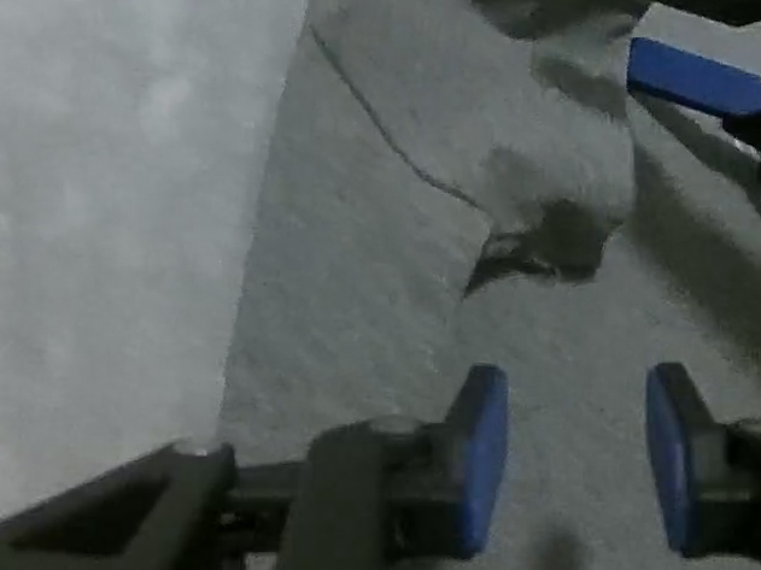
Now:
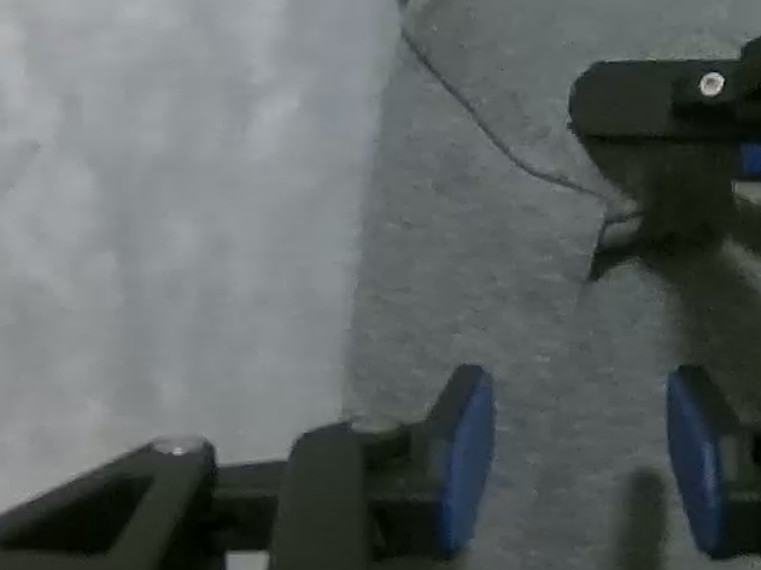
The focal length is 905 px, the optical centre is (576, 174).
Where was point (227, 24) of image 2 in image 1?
[132, 0]
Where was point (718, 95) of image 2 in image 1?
moved
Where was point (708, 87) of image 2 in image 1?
moved
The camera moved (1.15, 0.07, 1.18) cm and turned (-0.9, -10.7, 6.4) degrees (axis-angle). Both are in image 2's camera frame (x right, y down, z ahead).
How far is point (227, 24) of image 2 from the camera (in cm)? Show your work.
In image 1: (132, 0)
Lens distortion: too large to triangulate
Depth ~ 22.6 cm
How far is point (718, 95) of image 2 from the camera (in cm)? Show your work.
In image 1: it moved, so can't triangulate
Depth ~ 17.9 cm
